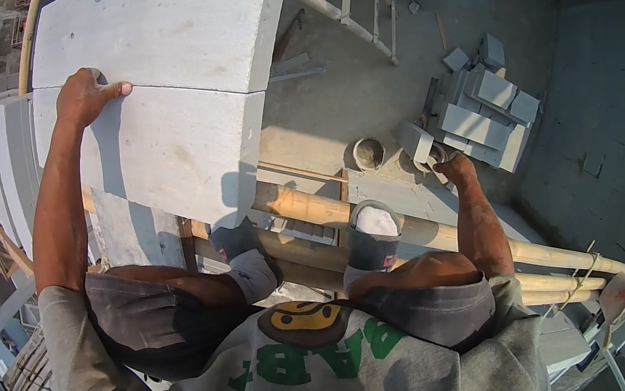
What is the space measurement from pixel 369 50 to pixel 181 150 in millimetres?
2115

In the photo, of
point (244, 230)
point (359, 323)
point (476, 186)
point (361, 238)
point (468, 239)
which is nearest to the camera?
point (359, 323)

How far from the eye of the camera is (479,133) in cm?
168.1

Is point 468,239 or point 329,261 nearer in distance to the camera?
point 468,239

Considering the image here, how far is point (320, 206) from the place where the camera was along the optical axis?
0.542m

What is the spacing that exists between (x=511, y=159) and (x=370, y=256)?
2.153 meters

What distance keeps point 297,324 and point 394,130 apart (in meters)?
2.260

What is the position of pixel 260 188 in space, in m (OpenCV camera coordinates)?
(-0.107, -0.013, 0.550)

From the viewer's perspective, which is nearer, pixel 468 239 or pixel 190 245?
pixel 468 239

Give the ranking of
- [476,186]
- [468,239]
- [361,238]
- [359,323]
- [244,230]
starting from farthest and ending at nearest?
[244,230] → [361,238] → [476,186] → [468,239] → [359,323]

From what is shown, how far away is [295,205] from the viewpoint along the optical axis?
0.543 meters

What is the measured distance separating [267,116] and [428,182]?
1.633 meters

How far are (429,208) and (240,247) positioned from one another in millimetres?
1776

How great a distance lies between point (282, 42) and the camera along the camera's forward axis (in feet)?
6.644

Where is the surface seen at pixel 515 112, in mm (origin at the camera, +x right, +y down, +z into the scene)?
(1485, -587, 1477)

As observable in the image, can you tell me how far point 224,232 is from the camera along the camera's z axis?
53.8 cm

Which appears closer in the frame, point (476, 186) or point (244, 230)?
point (476, 186)

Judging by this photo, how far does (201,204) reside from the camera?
378mm

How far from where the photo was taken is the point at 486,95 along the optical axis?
4.679ft

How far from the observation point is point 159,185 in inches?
14.70

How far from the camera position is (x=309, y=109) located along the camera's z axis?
7.456ft

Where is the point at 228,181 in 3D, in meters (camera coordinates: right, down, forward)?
(-0.116, -0.019, 0.358)

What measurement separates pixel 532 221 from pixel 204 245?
277.5 cm
